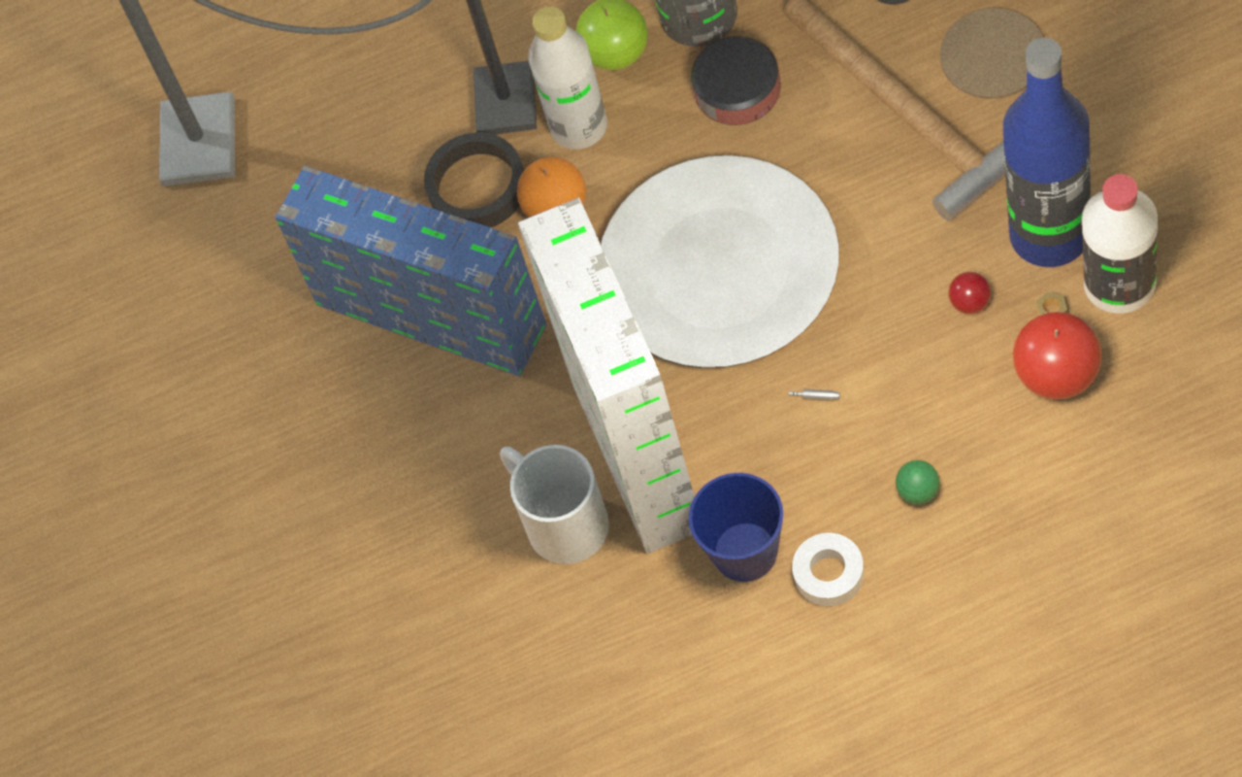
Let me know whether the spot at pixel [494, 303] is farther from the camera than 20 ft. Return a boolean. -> false
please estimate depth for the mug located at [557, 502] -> 9.1 ft
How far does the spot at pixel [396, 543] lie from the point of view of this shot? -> 9.1 ft
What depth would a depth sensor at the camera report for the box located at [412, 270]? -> 9.0 ft
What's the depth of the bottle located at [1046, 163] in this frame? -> 8.7 ft
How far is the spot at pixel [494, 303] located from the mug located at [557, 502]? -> 0.6 ft
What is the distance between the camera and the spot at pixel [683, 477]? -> 8.7 ft
